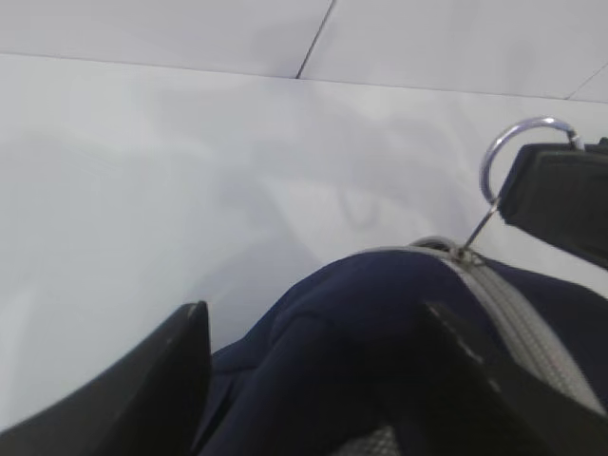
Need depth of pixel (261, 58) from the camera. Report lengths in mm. It's about 431 mm away.
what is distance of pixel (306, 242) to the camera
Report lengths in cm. 37.7 cm or so.
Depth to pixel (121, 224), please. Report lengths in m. That's 0.326 m.
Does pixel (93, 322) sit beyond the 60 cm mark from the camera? No
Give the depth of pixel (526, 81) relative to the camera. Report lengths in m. It's about 0.572 m away.
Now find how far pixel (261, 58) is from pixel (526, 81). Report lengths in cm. Close to 34.0 cm.
